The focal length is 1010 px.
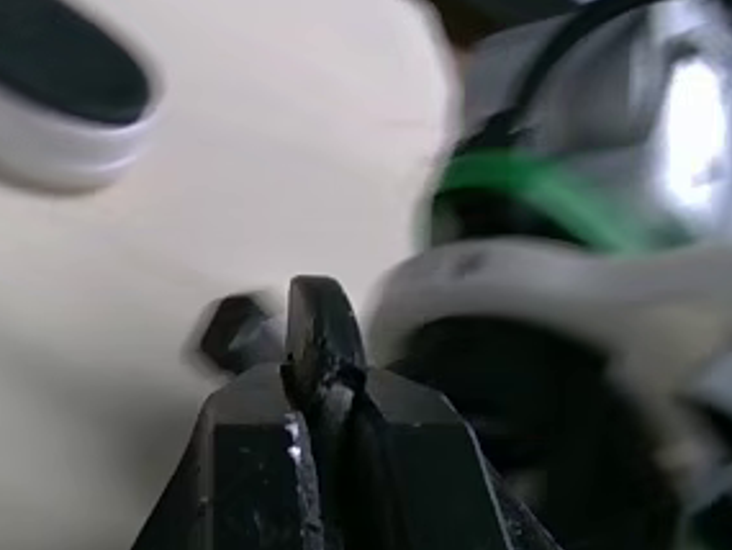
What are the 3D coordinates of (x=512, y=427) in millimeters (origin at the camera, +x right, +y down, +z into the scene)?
(24, 26, 173)

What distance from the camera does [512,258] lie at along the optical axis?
6.97 inches

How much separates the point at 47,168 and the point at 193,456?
216mm

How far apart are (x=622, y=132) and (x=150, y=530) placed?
0.148m

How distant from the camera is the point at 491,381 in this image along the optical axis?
0.176m

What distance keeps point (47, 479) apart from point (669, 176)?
135mm

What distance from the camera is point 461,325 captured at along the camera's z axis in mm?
181

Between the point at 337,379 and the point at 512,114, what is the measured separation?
119mm

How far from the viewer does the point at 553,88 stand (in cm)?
20.5

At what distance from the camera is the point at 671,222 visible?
19.1 centimetres

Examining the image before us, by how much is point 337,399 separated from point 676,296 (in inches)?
3.51

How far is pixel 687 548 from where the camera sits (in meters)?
0.164

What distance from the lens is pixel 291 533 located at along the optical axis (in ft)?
0.220

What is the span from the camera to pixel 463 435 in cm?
8.0

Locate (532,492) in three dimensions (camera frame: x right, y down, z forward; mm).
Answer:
(27, 36, 170)

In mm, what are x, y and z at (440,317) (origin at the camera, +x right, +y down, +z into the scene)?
(13, 8, 184)

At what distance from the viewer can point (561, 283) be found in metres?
0.172
